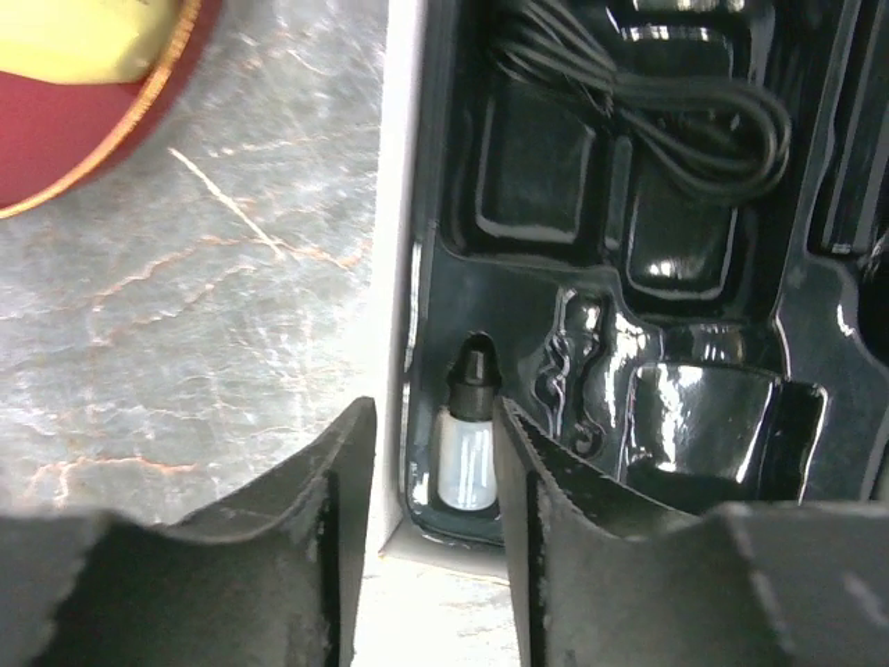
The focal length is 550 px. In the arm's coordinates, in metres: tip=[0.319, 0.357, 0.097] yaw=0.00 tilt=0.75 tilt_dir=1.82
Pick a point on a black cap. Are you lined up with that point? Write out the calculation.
Black cap: at (474, 378)
Going straight down, the gripper lands at: (454, 387)
Offset right in the picture ~ 0.006 m
Offset up in the picture ~ 0.003 m
Picture right, in the arm's axes = (cos(yaw), sin(yaw)) = (cos(0.00), sin(0.00)) = (1.000, 0.000)
Picture up, in the arm's axes = (-sin(yaw), cos(yaw)) = (0.000, 1.000)
Move = offset right * picture right + offset up * picture up = 0.006 * (1.000, 0.000) + 0.003 * (0.000, 1.000) = (0.006, 0.003) m
Goal = tip + move = (0.319, 0.357) + (0.006, 0.003) = (0.325, 0.360) m
Distance to move = sqrt(0.006**2 + 0.003**2) = 0.007 m
Lined up (within 0.02 m)? 0.007 < 0.02, so yes
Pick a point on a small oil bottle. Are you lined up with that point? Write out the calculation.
Small oil bottle: at (464, 430)
Going straight down, the gripper lands at: (454, 387)
Offset right in the picture ~ 0.003 m
Offset up in the picture ~ -0.014 m
Picture right, in the arm's axes = (cos(yaw), sin(yaw)) = (cos(0.00), sin(0.00)) = (1.000, 0.000)
Picture up, in the arm's axes = (-sin(yaw), cos(yaw)) = (0.000, 1.000)
Move = offset right * picture right + offset up * picture up = 0.003 * (1.000, 0.000) + (-0.014) * (0.000, 1.000) = (0.003, -0.014) m
Goal = tip + move = (0.319, 0.357) + (0.003, -0.014) = (0.322, 0.343) m
Distance to move = sqrt(0.003**2 + (-0.014)**2) = 0.014 m
Lined up (within 0.02 m)? 0.014 < 0.02, so yes
